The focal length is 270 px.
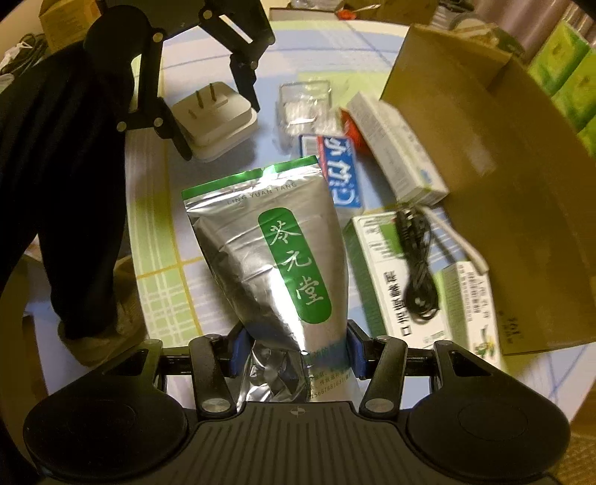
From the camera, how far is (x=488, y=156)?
17.6 cm

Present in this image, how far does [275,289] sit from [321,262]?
0.02 m

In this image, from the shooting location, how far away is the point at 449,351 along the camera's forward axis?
78mm

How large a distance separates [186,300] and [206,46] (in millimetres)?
345

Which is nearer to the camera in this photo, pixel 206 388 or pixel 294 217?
pixel 206 388

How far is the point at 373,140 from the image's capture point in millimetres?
224

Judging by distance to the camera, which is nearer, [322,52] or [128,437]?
[128,437]

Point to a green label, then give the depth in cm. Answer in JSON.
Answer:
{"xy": [279, 259], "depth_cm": 10.4}

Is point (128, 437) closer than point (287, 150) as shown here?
Yes

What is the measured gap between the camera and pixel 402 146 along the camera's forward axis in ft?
0.71

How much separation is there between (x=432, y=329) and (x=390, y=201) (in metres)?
0.12

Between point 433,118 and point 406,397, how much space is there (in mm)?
246

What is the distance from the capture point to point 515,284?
0.601 ft

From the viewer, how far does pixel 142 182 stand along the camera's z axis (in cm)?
21.4

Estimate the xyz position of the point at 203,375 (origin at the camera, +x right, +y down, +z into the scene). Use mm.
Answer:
(-26, 33, 69)

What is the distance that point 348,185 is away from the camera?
0.21m

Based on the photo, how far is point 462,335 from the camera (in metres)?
0.20

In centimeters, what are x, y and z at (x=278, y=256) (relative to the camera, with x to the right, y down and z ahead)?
(-0.7, 0.0, 10.4)
